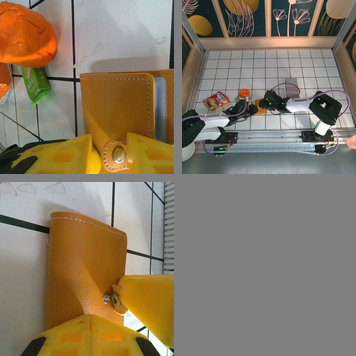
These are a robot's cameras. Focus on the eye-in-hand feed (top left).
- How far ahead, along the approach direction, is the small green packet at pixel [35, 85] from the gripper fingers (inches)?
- roughly 3.9 in
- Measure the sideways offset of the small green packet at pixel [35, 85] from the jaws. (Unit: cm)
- 9.4 cm left
